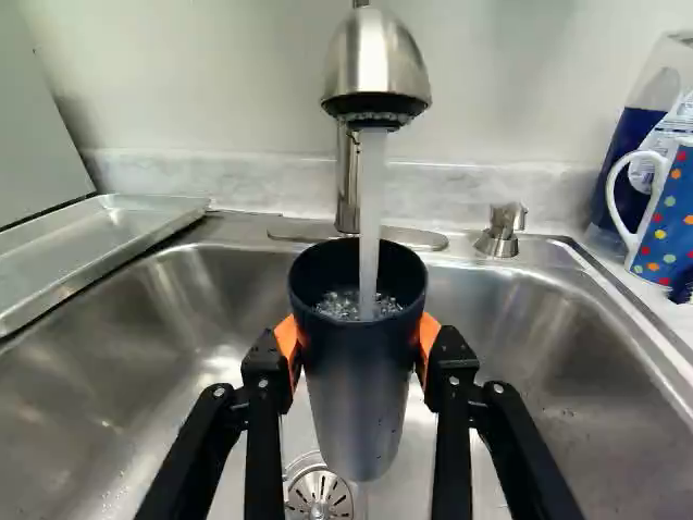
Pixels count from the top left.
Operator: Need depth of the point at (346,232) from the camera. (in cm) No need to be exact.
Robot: The depth is 36 cm.
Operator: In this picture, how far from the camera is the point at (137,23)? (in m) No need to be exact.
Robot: 0.39 m or so.
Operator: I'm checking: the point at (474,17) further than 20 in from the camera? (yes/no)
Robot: no
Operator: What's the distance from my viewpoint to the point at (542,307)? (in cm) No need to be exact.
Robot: Around 29 cm.
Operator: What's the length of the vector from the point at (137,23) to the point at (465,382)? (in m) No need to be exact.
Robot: approx 0.61 m
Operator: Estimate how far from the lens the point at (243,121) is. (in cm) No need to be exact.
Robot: The depth is 44 cm.
